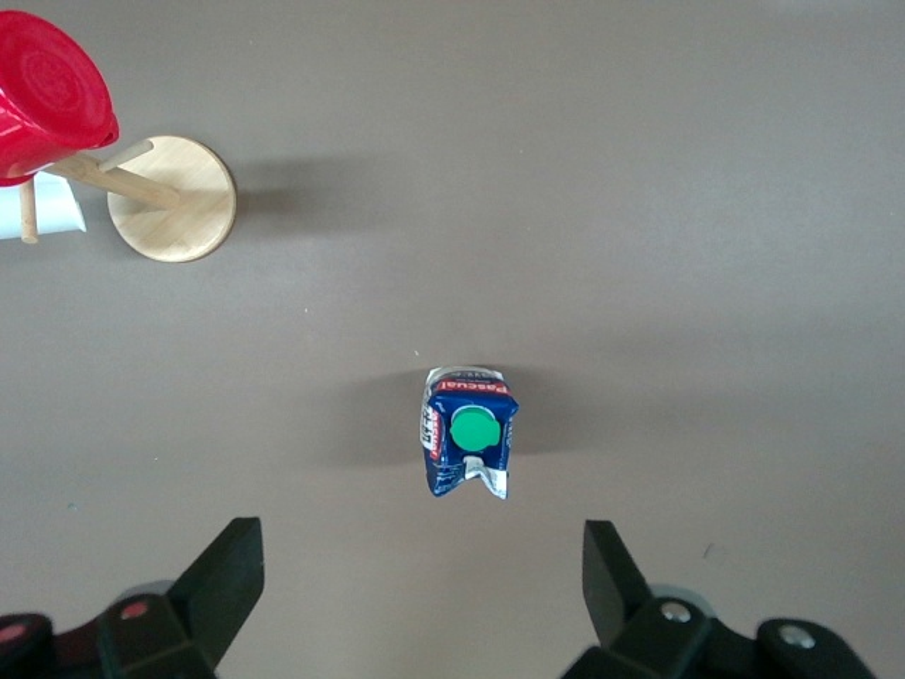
1. Viewed from the camera, which direction does the green cap at pixel <475, 427> move if it trades places with the red cup: right or left?
[a] right
[b] left
b
2. Which way would a fan aimed from the green cap at pixel <475, 427> at the red cup push the air, right or left as seen by the camera?
[a] right
[b] left
b
